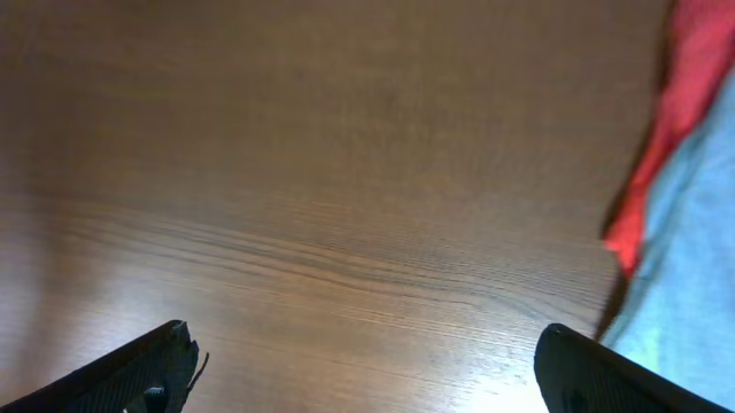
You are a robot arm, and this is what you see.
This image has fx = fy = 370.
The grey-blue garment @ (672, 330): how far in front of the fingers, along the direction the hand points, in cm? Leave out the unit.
14.5
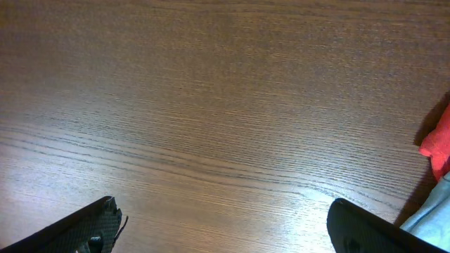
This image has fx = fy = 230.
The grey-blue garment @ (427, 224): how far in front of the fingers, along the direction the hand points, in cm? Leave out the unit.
8.4
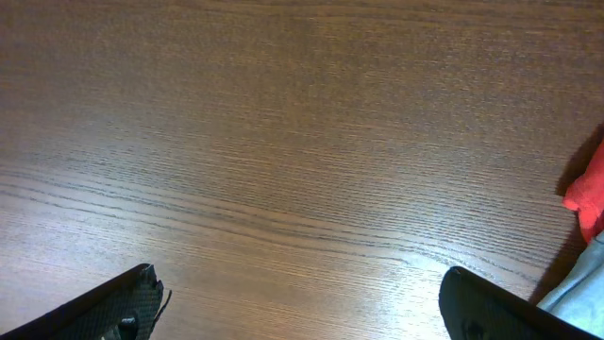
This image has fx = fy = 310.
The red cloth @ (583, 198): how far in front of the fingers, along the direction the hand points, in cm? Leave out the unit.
9.7
